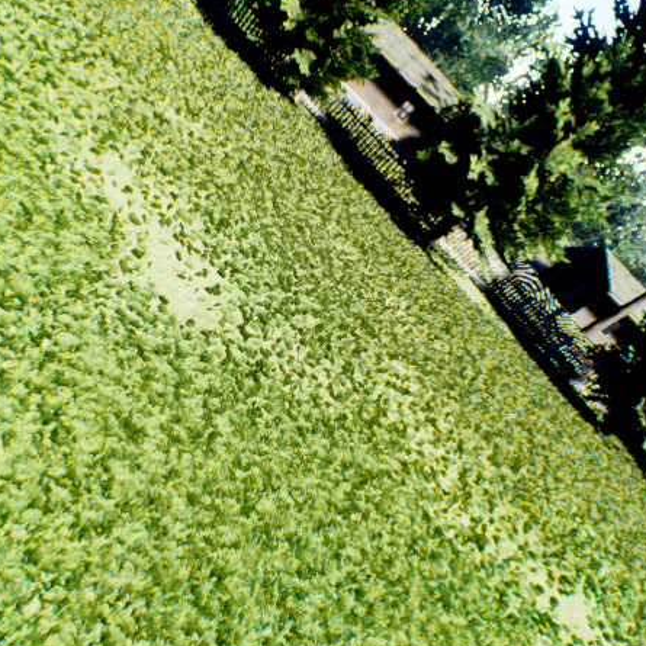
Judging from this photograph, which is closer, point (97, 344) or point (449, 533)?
point (97, 344)

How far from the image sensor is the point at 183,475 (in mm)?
2973

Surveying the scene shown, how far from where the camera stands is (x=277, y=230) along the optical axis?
7013 mm

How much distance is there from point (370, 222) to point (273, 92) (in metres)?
5.94

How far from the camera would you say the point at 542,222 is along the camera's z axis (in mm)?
14696

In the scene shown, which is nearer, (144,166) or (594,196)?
(144,166)

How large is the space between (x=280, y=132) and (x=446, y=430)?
324 inches

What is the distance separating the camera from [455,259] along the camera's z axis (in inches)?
815

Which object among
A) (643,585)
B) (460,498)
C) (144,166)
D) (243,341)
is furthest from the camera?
(643,585)

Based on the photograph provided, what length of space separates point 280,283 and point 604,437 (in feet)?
54.7

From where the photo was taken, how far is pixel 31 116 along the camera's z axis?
4.05m

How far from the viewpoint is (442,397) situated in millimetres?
7920

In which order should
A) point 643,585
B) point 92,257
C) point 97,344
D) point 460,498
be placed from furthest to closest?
point 643,585 > point 460,498 > point 92,257 > point 97,344

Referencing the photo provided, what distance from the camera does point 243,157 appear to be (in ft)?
26.7

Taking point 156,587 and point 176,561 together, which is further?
point 176,561

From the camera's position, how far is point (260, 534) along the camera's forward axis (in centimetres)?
320

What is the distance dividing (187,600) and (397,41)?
4239 centimetres

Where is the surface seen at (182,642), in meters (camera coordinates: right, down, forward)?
(-0.73, 1.61, 2.41)

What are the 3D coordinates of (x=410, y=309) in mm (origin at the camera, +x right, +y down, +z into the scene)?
(1712, -306, 9693)

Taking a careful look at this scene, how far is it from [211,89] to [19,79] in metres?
5.50

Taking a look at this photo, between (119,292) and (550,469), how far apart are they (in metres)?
9.04

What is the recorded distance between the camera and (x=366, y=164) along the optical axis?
19.5 metres

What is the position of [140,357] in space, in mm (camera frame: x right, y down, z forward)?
(-1333, 245, 3257)
